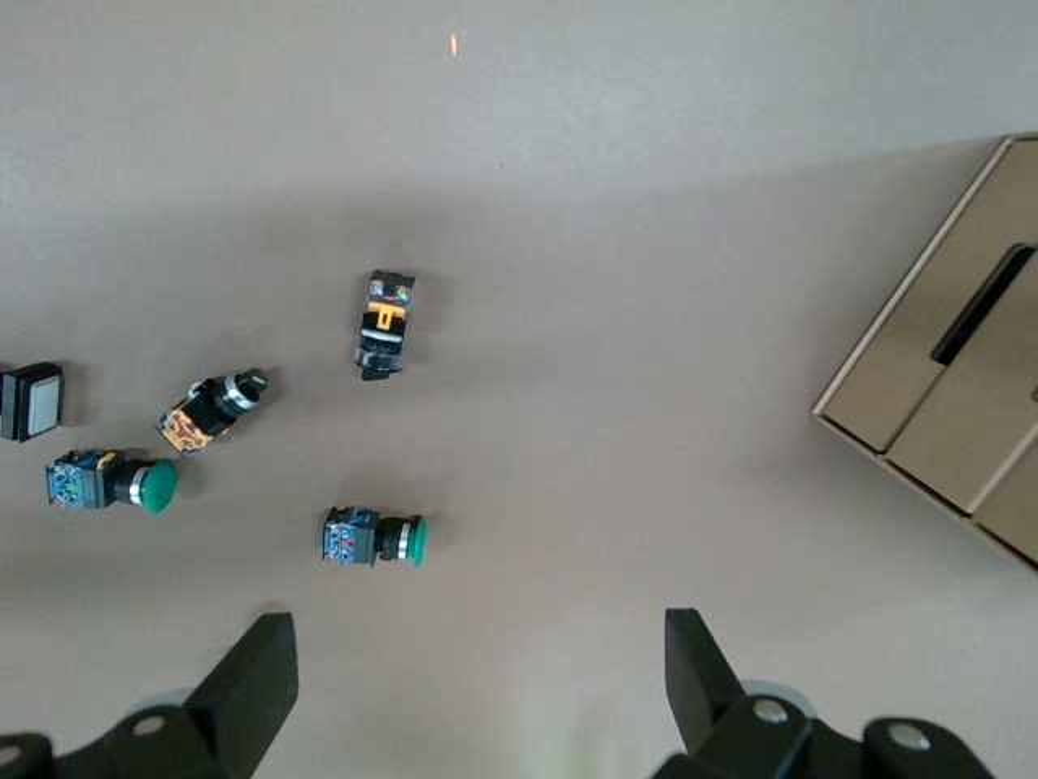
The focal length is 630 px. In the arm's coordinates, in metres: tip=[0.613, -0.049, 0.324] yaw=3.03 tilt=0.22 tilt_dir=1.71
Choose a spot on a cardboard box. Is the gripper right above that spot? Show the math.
Cardboard box: pixel (957, 408)
Spot straight below the gripper: (478, 333)
Gap right in the image: about 0.297 m
Gap up in the image: about -0.030 m
Image right, in the arm's axes = (cos(yaw), sin(yaw)) = (cos(3.03), sin(3.03)) = (-0.994, 0.111)
Image up, in the arm's axes = (-sin(yaw), cos(yaw)) = (-0.111, -0.994)
Move = gap right * image right + gap up * image up = 0.297 * (-0.994, 0.111) + (-0.030) * (-0.111, -0.994) = (-0.292, 0.063) m
Target = tip + move = (0.613, -0.049) + (-0.292, 0.063) = (0.321, 0.014) m
Distance to move = sqrt((-0.292)^2 + 0.063^2) = 0.299 m
Lined up (within 0.02 m)? 0.299 >= 0.02, so no
